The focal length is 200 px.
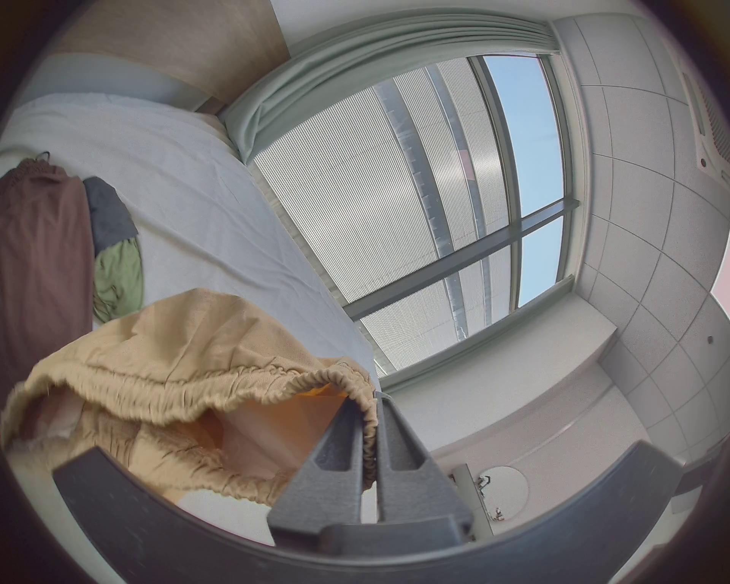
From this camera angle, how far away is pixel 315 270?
135.6 cm

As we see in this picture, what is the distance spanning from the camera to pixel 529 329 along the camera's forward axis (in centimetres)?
178.7

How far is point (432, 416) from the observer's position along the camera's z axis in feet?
5.492

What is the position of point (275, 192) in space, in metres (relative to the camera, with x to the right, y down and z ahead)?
(-0.514, -0.588, 1.012)

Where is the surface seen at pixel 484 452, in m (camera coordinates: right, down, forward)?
(1.364, 1.814, 1.622)

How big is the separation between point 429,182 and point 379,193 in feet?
1.135

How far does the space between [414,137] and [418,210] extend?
0.469 meters

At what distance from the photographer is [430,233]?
1.379m

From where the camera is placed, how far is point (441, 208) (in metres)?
1.273

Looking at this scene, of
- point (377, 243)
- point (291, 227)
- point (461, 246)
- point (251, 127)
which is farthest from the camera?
point (461, 246)

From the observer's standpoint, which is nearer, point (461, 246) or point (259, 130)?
point (259, 130)

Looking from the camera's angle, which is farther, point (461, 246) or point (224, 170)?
point (461, 246)

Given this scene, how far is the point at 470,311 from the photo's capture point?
5.846ft

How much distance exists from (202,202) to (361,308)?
1.237 metres

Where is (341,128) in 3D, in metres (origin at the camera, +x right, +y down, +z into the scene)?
(-0.125, -0.896, 0.874)

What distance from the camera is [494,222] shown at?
141.3 cm

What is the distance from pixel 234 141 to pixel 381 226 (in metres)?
0.989

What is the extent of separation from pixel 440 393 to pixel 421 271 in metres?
1.262

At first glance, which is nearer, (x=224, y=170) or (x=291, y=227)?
(x=224, y=170)

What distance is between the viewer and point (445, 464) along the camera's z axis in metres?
1.700

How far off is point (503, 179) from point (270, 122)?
63.94 inches

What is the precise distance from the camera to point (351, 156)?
3.230ft

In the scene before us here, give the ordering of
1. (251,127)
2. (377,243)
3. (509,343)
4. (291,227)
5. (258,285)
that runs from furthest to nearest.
(509,343) > (377,243) > (291,227) > (251,127) > (258,285)
